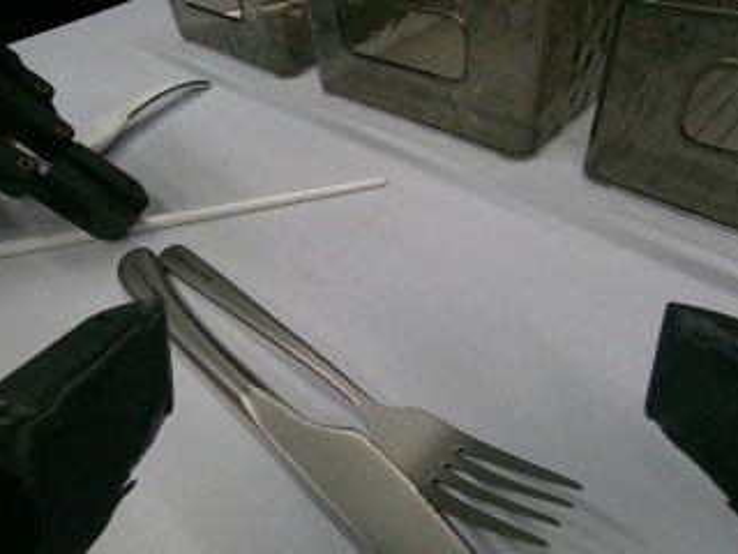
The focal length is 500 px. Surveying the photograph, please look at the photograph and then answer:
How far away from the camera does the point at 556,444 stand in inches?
5.77

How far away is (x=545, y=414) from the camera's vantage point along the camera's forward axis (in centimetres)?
15.3

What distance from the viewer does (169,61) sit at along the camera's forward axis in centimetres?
39.0

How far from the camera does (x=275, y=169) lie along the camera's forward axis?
26.4cm

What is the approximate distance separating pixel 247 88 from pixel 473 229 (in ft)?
0.681

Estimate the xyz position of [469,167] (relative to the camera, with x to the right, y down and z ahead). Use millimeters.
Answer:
(48, -53, 244)

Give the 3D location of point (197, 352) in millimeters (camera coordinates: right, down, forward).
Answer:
(-63, 28, 183)

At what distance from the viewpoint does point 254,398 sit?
0.553 feet

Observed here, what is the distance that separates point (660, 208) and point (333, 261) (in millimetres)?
136

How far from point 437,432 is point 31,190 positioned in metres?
0.194

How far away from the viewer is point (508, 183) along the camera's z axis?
0.232m

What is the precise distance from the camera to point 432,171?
0.245 m

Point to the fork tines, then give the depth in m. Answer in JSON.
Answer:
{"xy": [483, 472], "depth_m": 0.143}

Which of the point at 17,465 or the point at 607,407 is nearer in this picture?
the point at 17,465

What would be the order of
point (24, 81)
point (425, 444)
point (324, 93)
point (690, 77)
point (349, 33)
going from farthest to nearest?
point (324, 93), point (349, 33), point (24, 81), point (690, 77), point (425, 444)

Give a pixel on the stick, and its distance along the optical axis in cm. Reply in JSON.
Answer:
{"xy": [261, 206], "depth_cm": 24.3}

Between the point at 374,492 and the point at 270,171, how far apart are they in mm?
177

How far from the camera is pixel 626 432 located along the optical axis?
0.479ft
